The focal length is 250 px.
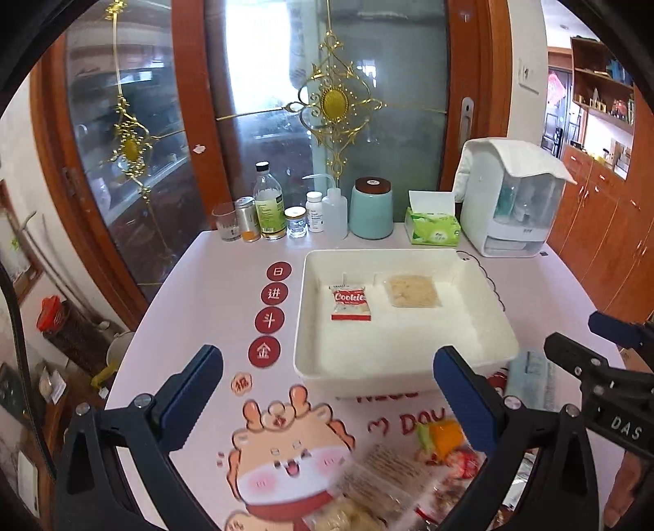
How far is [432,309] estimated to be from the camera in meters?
0.444

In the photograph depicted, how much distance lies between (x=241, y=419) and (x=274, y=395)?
6.3 centimetres

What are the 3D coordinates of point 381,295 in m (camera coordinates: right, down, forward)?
(0.108, 0.036, 0.478)

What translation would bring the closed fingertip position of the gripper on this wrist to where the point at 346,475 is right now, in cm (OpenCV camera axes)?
(2.5, 19.5, 9.2)

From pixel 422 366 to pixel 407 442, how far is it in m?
0.126

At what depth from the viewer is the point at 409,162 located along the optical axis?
60.9cm

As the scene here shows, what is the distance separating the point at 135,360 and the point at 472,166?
0.877 meters

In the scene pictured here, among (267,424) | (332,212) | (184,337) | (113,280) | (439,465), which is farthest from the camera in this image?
(113,280)

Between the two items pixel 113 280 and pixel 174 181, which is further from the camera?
pixel 113 280

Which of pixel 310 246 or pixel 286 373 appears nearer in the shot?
pixel 286 373

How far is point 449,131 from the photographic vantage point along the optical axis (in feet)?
1.716

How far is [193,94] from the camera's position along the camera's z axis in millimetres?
438

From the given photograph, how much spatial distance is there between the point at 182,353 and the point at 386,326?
37.4 cm

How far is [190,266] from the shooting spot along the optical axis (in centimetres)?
58.3

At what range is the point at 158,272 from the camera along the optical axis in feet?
2.990

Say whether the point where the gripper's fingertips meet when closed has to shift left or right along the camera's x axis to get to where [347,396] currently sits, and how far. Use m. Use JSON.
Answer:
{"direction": "right", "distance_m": 0.032}

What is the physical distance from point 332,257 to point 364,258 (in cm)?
5.9

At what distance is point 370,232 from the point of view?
1.989ft

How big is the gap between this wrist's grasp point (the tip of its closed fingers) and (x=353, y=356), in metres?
0.274

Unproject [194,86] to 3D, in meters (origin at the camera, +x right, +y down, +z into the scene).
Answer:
(-0.324, -0.470, 0.425)

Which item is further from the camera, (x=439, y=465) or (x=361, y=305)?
(x=361, y=305)

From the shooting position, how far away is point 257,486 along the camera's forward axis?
233 mm

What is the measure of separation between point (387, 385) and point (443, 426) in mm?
96

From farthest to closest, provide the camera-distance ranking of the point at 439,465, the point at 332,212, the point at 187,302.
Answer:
the point at 332,212 → the point at 187,302 → the point at 439,465

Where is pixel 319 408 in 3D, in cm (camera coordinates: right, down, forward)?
(-0.8, 18.8, 32.3)

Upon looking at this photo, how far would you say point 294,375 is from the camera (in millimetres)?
365

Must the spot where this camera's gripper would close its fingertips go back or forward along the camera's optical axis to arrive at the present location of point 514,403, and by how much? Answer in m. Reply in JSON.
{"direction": "back", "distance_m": 0.071}
